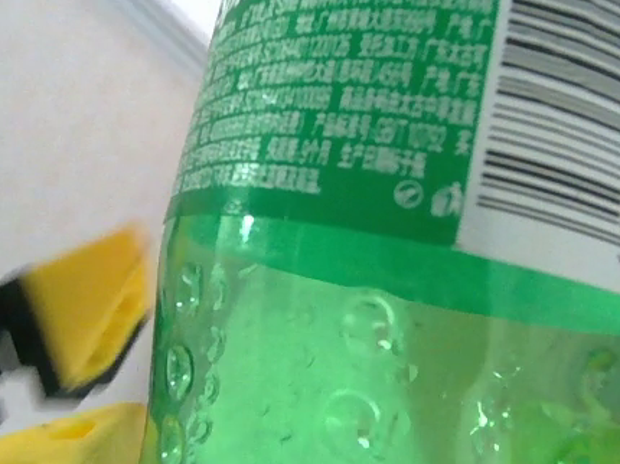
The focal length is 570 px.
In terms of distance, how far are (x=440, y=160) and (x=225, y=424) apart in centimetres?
3.9

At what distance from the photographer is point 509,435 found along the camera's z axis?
2.50 inches

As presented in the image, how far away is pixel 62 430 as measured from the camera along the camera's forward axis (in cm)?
8.1

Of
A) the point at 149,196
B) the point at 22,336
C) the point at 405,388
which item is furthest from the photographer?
the point at 149,196

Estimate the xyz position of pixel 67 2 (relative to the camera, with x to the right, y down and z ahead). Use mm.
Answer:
(-295, -279, 682)

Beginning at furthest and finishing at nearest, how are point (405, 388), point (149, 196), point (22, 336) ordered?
point (149, 196), point (22, 336), point (405, 388)

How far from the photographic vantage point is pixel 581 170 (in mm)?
65

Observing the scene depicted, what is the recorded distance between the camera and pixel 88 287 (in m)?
0.23

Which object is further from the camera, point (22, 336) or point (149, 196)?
point (149, 196)

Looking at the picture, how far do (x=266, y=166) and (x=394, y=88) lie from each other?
0.02 m

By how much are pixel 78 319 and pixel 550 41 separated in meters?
0.21

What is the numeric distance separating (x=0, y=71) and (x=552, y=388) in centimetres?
70.8

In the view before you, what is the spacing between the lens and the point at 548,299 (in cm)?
6.4

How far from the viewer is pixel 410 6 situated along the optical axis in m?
0.07

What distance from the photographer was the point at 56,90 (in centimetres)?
67.8

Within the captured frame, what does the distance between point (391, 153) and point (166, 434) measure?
0.144 feet

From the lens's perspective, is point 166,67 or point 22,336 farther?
point 166,67

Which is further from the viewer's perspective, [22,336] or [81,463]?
[22,336]

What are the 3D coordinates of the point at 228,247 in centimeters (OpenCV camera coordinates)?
(-1.0, 0.2, 7.1)

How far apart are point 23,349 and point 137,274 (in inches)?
2.36

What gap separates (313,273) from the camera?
6.5 cm

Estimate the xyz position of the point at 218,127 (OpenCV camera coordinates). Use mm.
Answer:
(-12, -14, 77)

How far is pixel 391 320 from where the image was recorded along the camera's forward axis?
0.06 metres
